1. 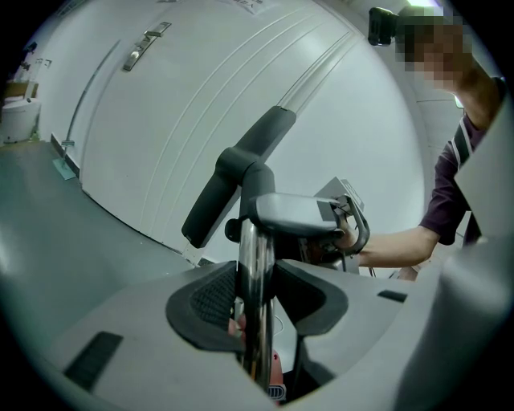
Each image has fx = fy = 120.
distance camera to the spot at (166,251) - 0.611 m
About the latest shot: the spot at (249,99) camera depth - 0.424 m
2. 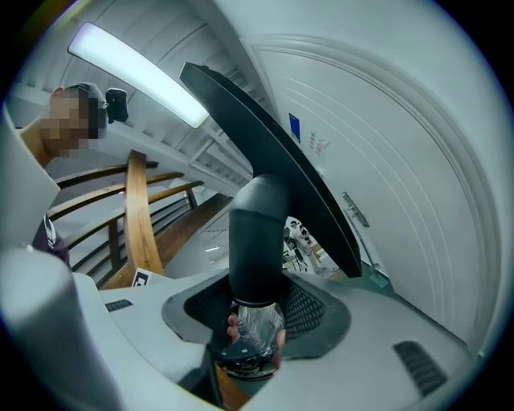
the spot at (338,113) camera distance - 0.424 m
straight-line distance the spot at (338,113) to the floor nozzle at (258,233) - 0.692 m
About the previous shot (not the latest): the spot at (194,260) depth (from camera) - 0.674 m
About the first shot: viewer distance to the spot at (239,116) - 0.449 m
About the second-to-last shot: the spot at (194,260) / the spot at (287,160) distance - 0.788 m
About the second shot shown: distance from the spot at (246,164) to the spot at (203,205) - 0.873 m
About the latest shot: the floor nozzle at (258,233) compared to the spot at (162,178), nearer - the floor nozzle at (258,233)
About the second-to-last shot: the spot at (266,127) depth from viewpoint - 0.157 m
